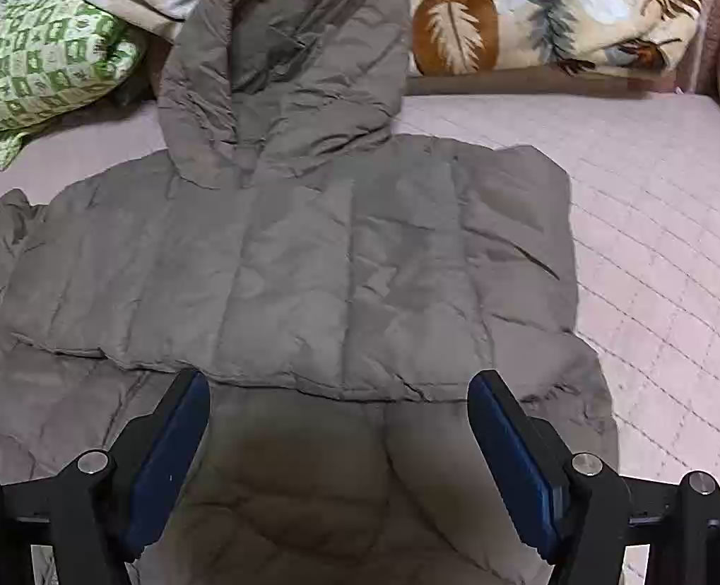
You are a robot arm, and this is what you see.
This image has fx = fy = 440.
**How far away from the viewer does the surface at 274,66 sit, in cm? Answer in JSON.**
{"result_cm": 43.8}

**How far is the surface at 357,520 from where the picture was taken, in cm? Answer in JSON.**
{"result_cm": 17.2}

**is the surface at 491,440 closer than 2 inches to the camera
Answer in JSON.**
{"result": false}

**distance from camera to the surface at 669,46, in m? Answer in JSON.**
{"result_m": 0.363}

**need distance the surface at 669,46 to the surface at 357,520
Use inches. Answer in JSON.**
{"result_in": 22.7}

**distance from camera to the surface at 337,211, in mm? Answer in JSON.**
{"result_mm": 288}

